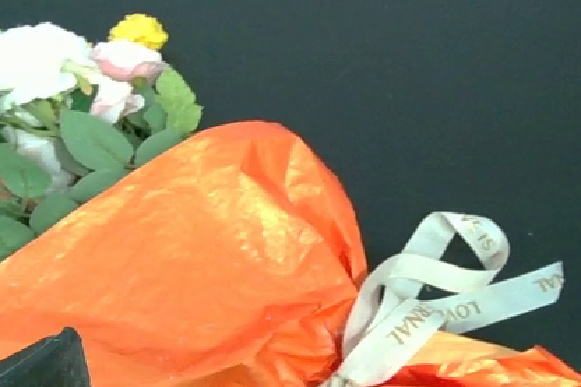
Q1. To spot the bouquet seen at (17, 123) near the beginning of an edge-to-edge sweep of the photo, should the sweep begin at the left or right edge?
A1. left

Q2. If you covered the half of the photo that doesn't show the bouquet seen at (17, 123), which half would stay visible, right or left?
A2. left

